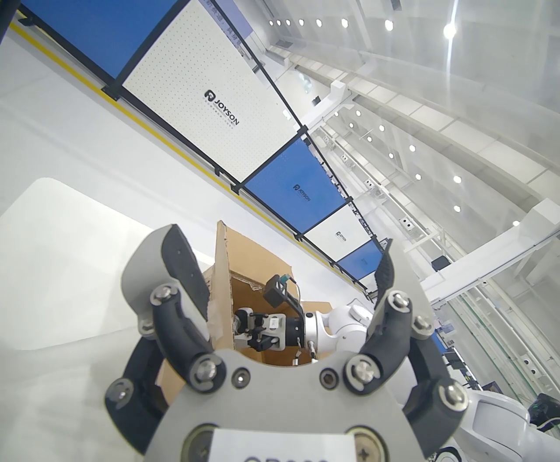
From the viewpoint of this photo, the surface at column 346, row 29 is 267.6 inches away.
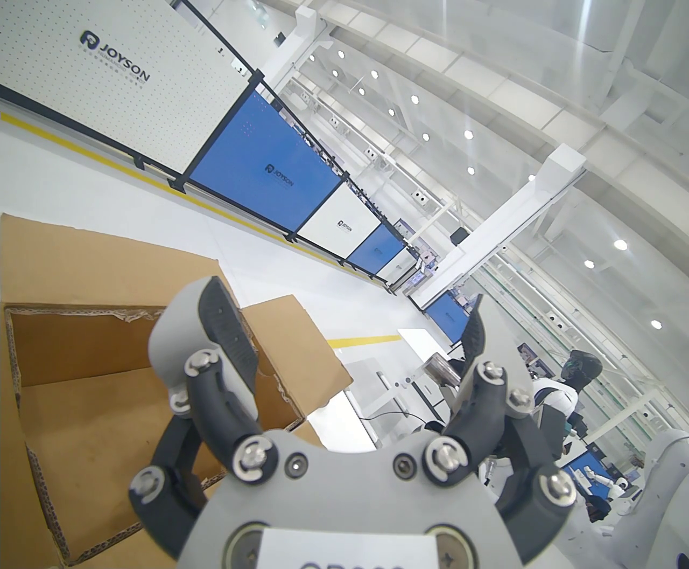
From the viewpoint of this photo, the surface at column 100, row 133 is 64.8 inches away.
